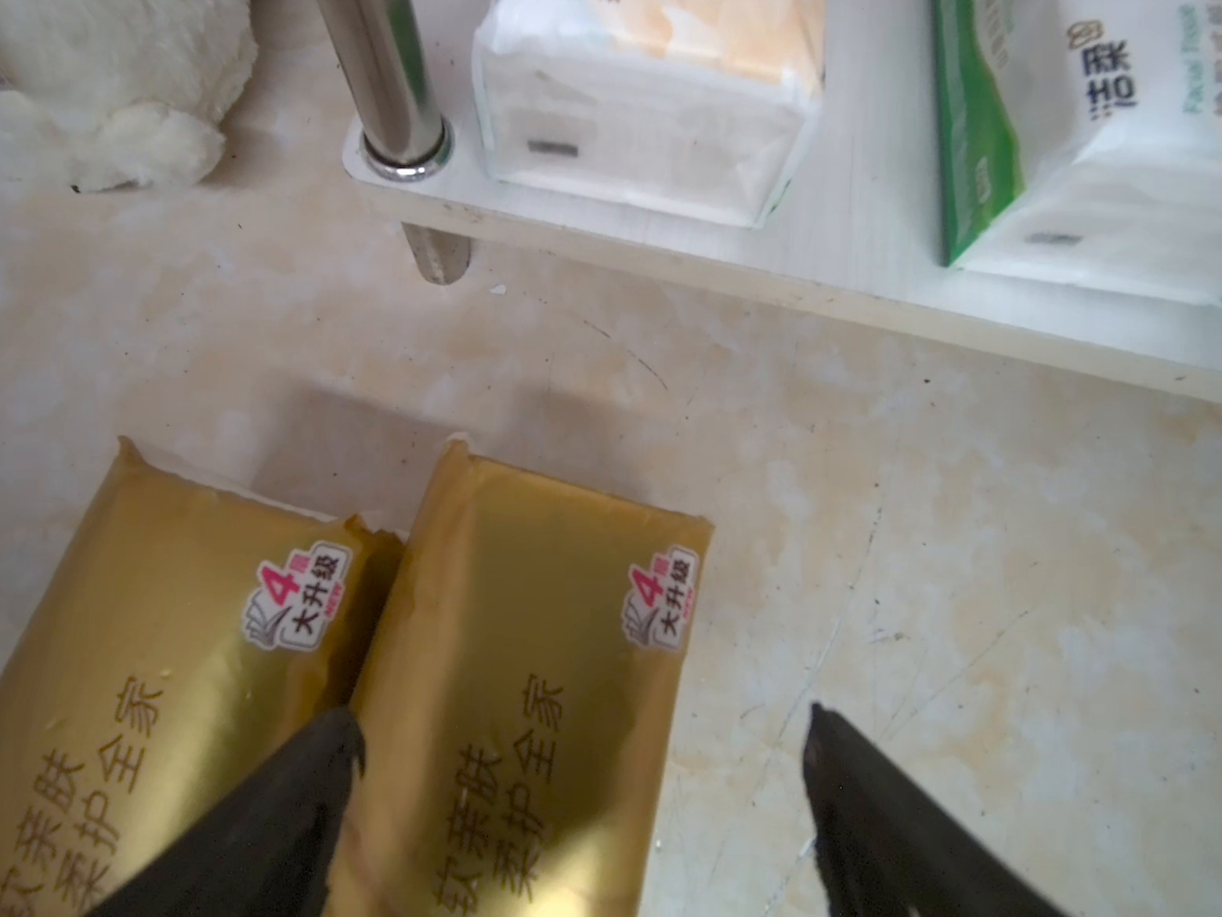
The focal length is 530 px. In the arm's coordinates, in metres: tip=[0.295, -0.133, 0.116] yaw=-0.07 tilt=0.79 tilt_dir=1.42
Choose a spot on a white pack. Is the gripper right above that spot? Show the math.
White pack: at (651, 85)
Where the gripper would land: (562, 712)
Error right in the picture: about 0.020 m
Error up in the picture: about 0.139 m
Picture right, in the arm's axes = (cos(yaw), sin(yaw)) = (cos(-0.07), sin(-0.07)) = (0.998, -0.070)
Picture up, in the arm's axes = (-sin(yaw), cos(yaw)) = (0.070, 0.998)
Move = error right * picture right + error up * picture up = 0.020 * (0.998, -0.070) + 0.139 * (0.070, 0.998) = (0.030, 0.137) m
Target = tip + move = (0.295, -0.133) + (0.030, 0.137) = (0.325, 0.004) m
Distance to move = sqrt(0.030^2 + 0.137^2) = 0.140 m
Lined up (within 0.02 m)? 0.140 >= 0.02, so no
